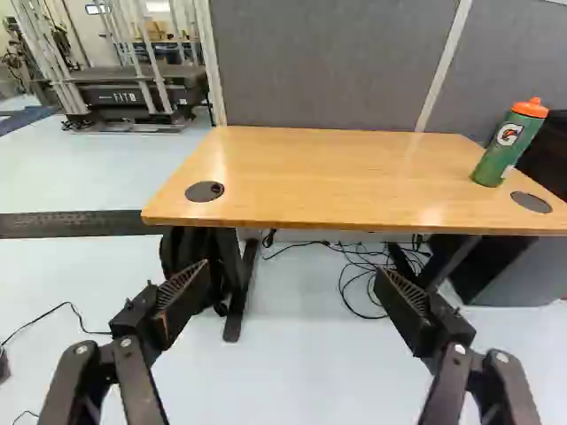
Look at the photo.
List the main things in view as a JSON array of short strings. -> ["wooden table", "green bottle with orange lid", "grey partition panels", "black cables", "black backpack-like object", "treadmill-like machine", "gripper fingers"]
Work out which of the spot at pixel (446,312) and the spot at pixel (236,315) is closer to the camera. -> the spot at pixel (446,312)
What's the distance to the green bottle seen at (508,150) from the camera position? Roughly is fine. -> 500 mm
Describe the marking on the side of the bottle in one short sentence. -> The bottle has a white letter G logo with an orange lightning bolt on it.
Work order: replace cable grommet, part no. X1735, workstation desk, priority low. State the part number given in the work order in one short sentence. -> The part number is X1735.
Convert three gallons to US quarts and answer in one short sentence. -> Three US gallons equal 12 US quarts.
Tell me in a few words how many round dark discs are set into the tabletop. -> Two dark discs.
In this picture, how far from the camera is the wooden table seen at (337,177)? Roughly is fine. -> 586 mm
